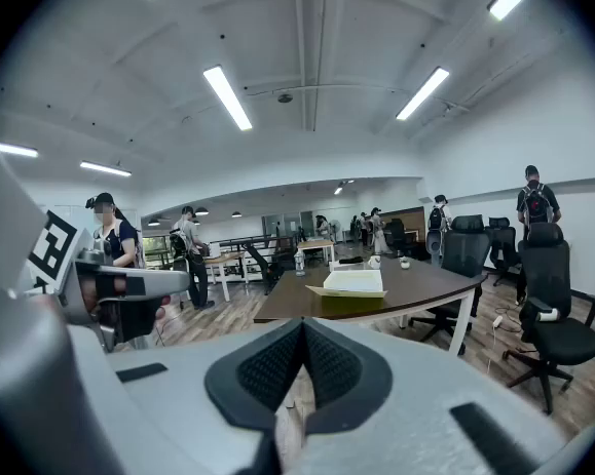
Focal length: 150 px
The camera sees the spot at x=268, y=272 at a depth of 2.724 m.
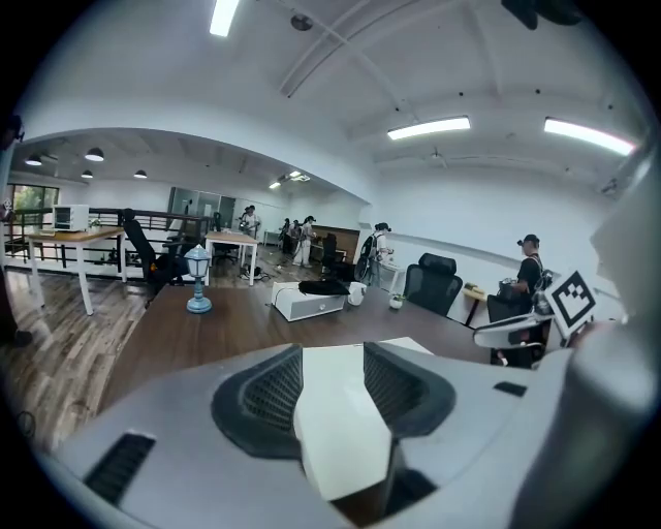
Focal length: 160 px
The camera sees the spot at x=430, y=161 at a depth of 2.484 m.
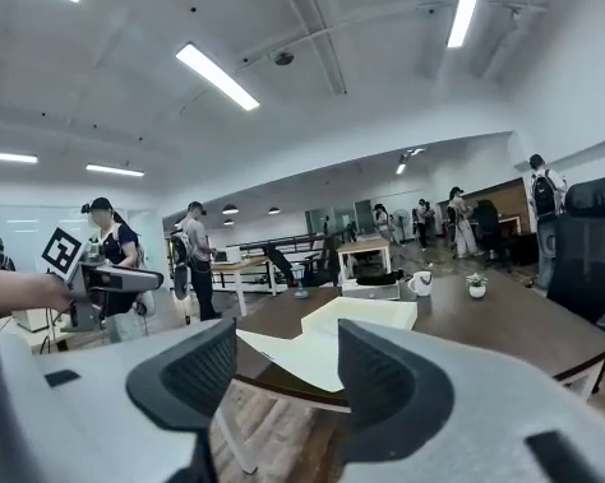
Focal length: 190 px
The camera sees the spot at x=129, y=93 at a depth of 1.820 m.
